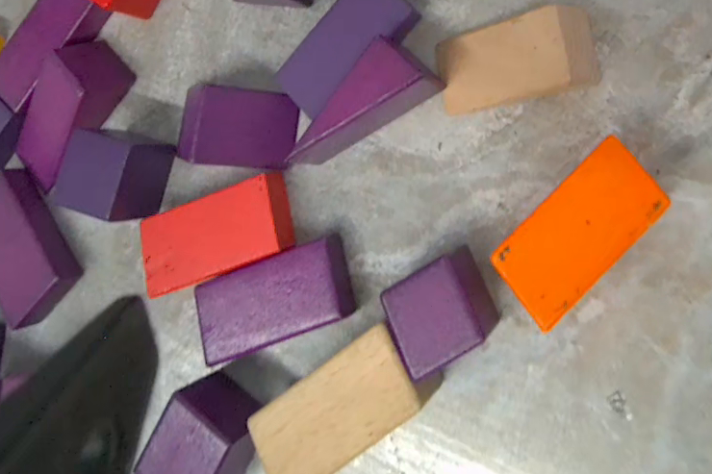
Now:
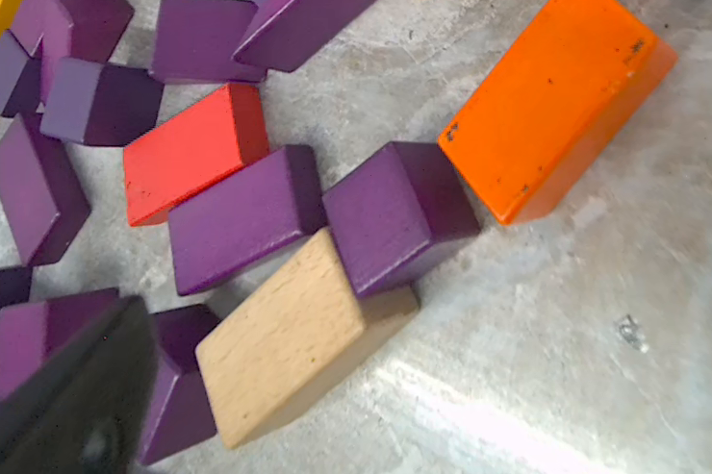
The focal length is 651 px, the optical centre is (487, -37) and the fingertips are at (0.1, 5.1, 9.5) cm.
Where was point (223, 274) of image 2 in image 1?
[253, 348]
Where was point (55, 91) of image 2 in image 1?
[60, 157]
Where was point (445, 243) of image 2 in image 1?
[485, 337]
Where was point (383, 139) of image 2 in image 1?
[414, 236]
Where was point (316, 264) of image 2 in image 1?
[374, 353]
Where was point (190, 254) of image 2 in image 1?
[220, 329]
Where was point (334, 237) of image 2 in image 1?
[391, 330]
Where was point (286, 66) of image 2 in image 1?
[317, 160]
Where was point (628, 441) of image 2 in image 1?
out of view
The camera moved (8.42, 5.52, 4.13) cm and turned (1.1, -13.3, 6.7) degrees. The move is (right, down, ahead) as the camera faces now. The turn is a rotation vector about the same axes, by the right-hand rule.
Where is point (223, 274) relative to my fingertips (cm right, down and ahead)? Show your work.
Same point in image 1: (253, 348)
Lens distortion: small
Corrected for the turn = (253, 348) rotated by (-1.1, 13.3, -6.7) degrees = (456, 362)
Disparity in x = 456 - 223 = 233 px
Pixels from centre = 456 - 487 = -31 px
Depth = (focal length * move right - pixels from centre * move ahead) / disparity = (651 * 8.42 - (-31) * 4.13) / 233 = (5481.42 - (-128.03)) / 233 = 5609.45 / 233 = 24.1 cm
Right of the camera ~ -9.7 cm
Down from the camera ~ 10.8 cm
Offset = (right, down, depth) - fingertips = (-9.7, 10.8, 24.1) - (0.1, 5.1, 9.5) = (-9.8, 5.7, 14.6) cm
Between the fingers? no
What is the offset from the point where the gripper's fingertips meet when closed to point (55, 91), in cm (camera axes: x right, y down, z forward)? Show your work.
Same point in image 1: (60, 157)
Lens distortion: small
Corrected for the turn = (60, 157) rotated by (-1.1, 13.3, -6.7) degrees = (271, 184)
Disparity in x = 271 - 55 = 216 px
Pixels from centre = 271 - 487 = -216 px
Depth = (focal length * move right - pixels from centre * move ahead) / disparity = (651 * 8.42 - (-216) * 4.13) / 216 = (5481.42 - (-892.08)) / 216 = 6373.5 / 216 = 29.5 cm
Right of the camera ~ -19.5 cm
Down from the camera ~ 5.4 cm
Offset = (right, down, depth) - fingertips = (-19.5, 5.4, 29.5) - (0.1, 5.1, 9.5) = (-19.6, 0.3, 20.0) cm
Between the fingers? no
